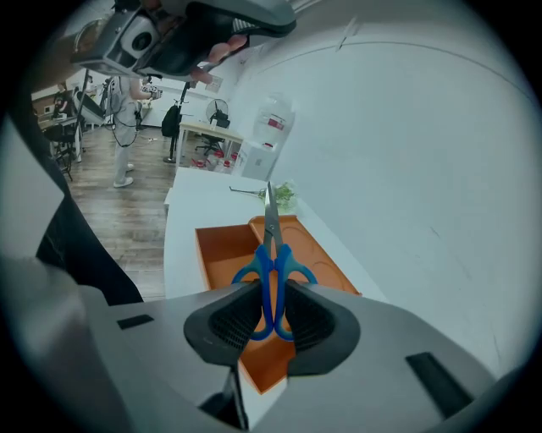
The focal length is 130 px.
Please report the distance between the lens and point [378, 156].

approximately 517 millimeters

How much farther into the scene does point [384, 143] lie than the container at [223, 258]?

approximately 254 millimeters

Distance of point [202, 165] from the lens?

approximately 1130 millimeters

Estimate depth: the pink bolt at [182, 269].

not visible

